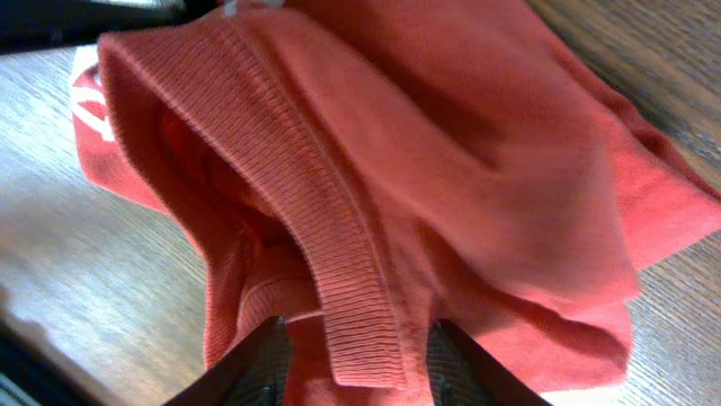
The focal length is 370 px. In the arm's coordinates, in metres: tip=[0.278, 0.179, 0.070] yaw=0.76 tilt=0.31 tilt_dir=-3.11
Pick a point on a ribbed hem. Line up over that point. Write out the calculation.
Ribbed hem: pixel (196, 62)
Spot straight below the gripper: (357, 334)
Error right in the image ≈ -0.033 m
Error up in the image ≈ 0.067 m
Image right, in the arm's axes = (cos(yaw), sin(yaw)) = (cos(0.76), sin(0.76)) = (0.725, 0.689)
Image up, in the arm's axes = (-sin(yaw), cos(yaw)) = (-0.689, 0.725)
Move = error right × image right + error up × image up = -0.033 × (0.725, 0.689) + 0.067 × (-0.689, 0.725) = (-0.070, 0.026) m
Target = tip + move = (0.278, 0.179) + (-0.070, 0.026) = (0.208, 0.205) m
Distance to move = √((-0.070)² + 0.026²) = 0.075 m
Lined up before moving (within 0.02 m)? 0.075 ≥ 0.02, so no
